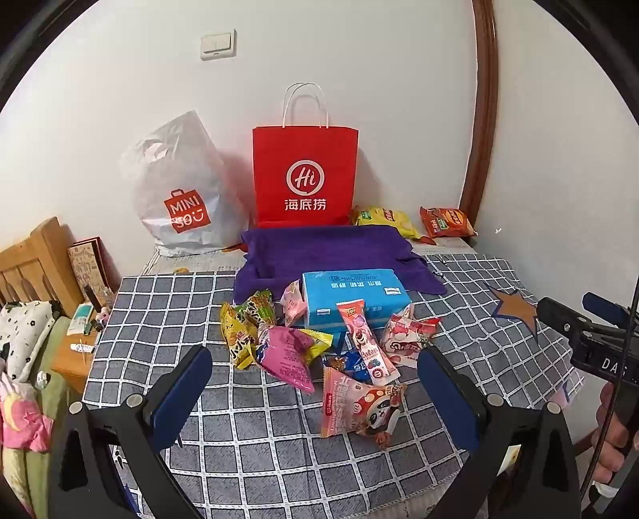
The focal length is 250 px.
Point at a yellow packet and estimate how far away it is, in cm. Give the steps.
Location: (240, 334)
Endpoints: (224, 339), (256, 327)
Size in the image = √((256 − 224)² + (339 − 327)²) = 34 px
Physical size ≈ 4.6 cm
Depth = focal length × physical size / size in the image = 250 × 4.6 / 34 = 33.8 cm
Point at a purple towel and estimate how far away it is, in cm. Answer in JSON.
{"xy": [280, 254], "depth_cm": 52.8}
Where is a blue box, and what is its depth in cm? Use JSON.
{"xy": [380, 289], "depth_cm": 36.2}
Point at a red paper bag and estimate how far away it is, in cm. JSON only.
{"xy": [302, 166], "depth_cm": 50.3}
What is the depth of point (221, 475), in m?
0.18
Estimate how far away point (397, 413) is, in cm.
22.9
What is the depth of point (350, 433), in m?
0.24
